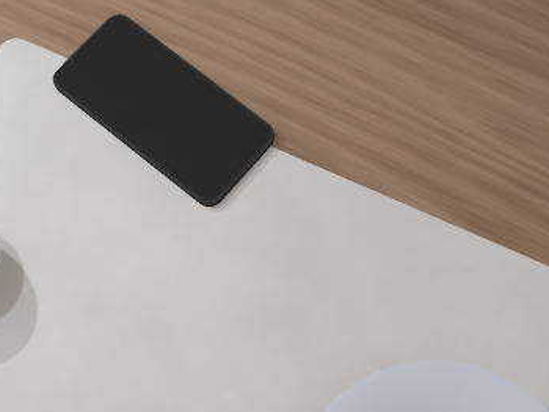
Find out if the phone at (x=163, y=110) is farther than 88 centimeters from the camera
Return a boolean. -> False
Depth of the spot at (x=201, y=179) from the viewer? -> 61.4 centimeters.
How far is the spot at (x=123, y=346) from the phone at (x=163, y=110)? -> 16.6 centimeters.
